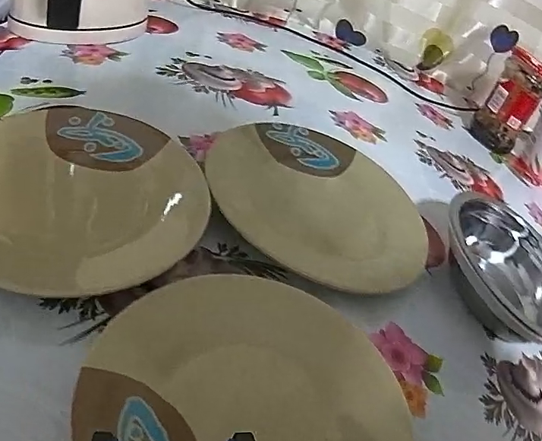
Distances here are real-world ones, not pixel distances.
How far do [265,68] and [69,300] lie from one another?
1.128 ft

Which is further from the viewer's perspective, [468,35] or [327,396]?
[468,35]

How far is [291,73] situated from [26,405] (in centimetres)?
41.6

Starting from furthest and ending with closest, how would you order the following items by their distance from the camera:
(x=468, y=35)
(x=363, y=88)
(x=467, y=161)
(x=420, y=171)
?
(x=468, y=35) → (x=363, y=88) → (x=467, y=161) → (x=420, y=171)

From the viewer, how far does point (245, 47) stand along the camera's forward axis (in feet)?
1.654

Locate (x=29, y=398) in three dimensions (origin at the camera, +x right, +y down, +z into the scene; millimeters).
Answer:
(-95, 69, 157)

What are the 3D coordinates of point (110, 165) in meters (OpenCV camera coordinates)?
(-0.091, -0.034, 0.260)

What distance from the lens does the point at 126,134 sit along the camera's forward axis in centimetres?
27.7

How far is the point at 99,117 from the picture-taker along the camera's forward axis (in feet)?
0.915

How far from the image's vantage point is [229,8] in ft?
1.981

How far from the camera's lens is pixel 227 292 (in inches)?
8.53

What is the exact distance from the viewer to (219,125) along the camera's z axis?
34.7 centimetres

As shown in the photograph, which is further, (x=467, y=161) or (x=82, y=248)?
(x=467, y=161)

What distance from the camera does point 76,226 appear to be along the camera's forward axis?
0.222 m

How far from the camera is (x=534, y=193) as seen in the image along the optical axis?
524mm

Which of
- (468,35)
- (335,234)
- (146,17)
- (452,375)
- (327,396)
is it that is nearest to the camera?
(327,396)

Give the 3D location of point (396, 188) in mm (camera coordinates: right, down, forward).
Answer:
(92, -26, 333)

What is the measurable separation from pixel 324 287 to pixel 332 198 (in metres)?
0.077

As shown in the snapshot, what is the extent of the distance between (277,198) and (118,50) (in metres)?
0.231

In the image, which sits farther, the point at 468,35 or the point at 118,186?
the point at 468,35

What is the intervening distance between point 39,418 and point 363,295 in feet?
0.611

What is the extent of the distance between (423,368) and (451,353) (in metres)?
0.029

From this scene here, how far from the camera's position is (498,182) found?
1.605ft
